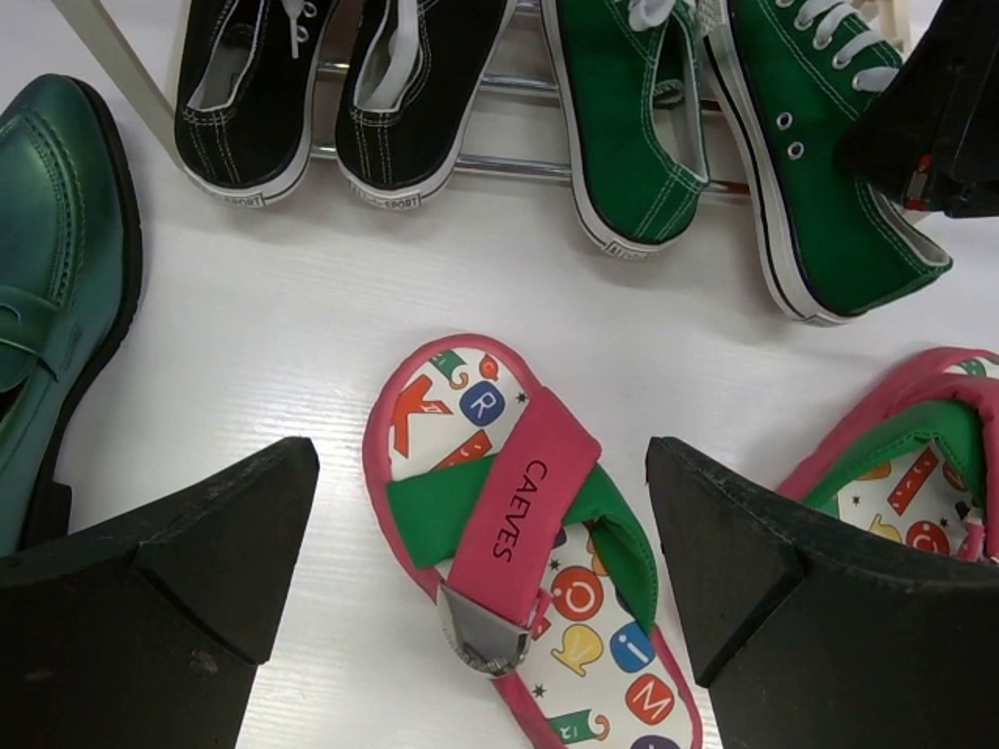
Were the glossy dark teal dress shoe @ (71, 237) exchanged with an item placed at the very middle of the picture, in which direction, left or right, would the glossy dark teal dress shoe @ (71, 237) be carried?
Right
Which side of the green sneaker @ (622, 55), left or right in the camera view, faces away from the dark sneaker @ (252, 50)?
Right
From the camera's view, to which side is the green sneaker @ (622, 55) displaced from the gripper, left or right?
Right
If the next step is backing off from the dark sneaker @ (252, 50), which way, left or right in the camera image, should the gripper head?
Right
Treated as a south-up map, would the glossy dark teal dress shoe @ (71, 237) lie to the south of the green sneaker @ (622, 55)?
No
